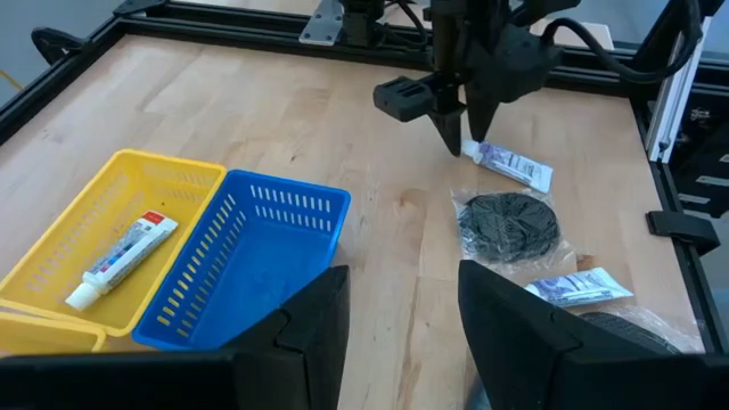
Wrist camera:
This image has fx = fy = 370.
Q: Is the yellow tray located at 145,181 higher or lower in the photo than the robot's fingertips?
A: higher
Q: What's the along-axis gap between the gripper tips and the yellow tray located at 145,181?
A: approximately 24.3 centimeters
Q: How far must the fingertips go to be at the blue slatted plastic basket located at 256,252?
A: approximately 25.1 centimeters
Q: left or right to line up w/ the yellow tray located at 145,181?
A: left
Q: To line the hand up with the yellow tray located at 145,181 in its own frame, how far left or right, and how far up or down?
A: left 22.6 centimeters; down 4.1 centimeters
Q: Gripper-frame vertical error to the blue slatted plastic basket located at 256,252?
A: down 9.6 centimeters
